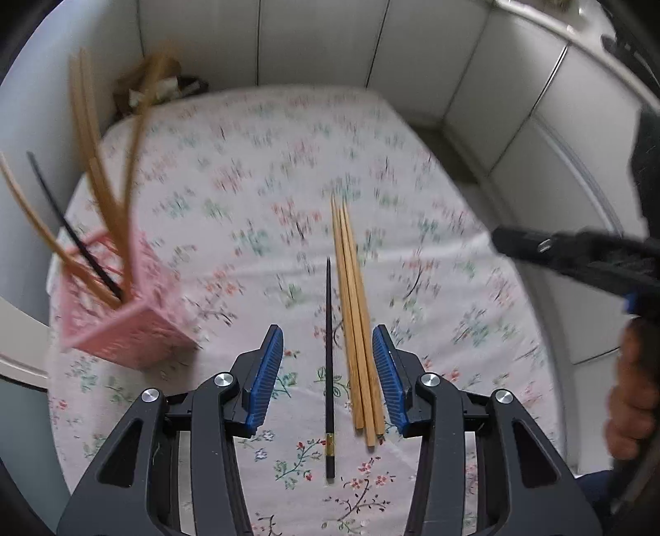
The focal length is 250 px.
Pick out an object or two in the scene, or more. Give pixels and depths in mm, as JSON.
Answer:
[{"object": "floral tablecloth", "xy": [256, 173], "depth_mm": 287}, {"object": "pink perforated basket", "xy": [124, 326], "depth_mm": 108}]

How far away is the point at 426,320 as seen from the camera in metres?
0.232

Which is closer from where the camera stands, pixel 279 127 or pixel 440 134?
pixel 279 127

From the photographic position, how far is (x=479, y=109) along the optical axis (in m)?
0.710

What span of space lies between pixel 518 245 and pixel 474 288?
0.515ft

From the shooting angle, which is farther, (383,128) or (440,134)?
(440,134)

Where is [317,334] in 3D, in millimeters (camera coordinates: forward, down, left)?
(213, 54, 12)

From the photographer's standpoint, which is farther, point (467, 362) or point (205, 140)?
point (205, 140)

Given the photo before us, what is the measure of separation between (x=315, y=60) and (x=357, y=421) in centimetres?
95.4

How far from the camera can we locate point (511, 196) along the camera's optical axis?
69.2cm

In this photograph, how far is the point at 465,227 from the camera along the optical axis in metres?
0.298

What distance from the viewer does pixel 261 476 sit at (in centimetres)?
14.7

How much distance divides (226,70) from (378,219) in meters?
0.793

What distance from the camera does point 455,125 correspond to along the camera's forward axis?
0.882 metres

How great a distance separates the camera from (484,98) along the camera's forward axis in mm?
662

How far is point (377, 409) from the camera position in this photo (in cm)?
18.5

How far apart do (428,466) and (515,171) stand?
3.066ft

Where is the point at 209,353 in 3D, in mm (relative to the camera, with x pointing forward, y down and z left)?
(190, 70, 102)
